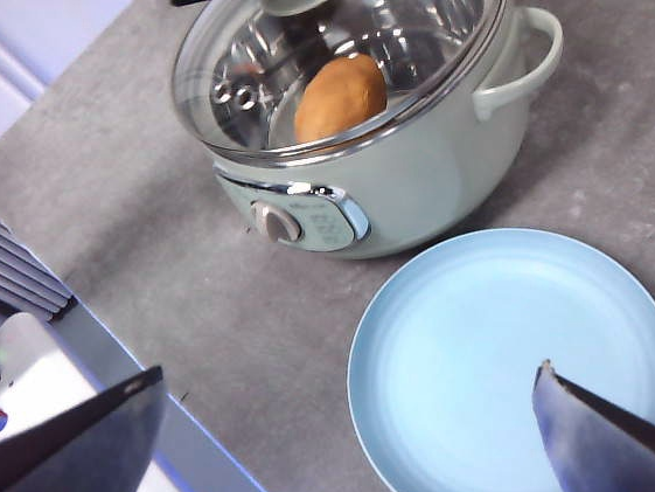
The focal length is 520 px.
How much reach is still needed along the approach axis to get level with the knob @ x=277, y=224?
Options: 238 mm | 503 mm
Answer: 238 mm
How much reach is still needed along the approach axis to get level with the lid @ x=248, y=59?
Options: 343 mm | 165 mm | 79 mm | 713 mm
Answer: 343 mm
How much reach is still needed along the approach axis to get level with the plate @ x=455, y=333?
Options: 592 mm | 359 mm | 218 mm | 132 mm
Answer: 218 mm
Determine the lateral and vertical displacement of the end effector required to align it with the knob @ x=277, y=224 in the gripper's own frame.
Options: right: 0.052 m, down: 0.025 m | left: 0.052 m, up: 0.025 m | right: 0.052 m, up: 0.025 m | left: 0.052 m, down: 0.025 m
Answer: left: 0.052 m, down: 0.025 m
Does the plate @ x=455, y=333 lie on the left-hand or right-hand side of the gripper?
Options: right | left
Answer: right
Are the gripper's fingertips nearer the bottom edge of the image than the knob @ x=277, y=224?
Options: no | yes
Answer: yes
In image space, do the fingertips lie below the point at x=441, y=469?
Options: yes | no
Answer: no
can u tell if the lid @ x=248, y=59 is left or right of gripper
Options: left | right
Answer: left
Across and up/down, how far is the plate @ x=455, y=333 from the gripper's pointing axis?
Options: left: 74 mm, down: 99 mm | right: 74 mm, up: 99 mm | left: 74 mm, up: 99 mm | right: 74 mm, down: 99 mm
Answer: right: 74 mm, down: 99 mm
